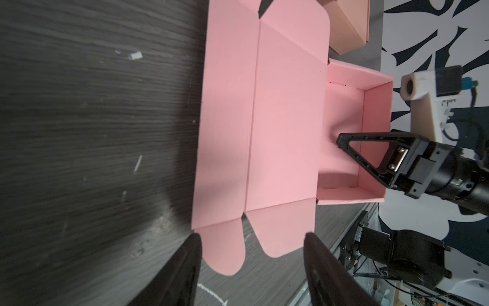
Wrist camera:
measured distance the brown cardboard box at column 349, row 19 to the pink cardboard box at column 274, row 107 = 171 millimetres
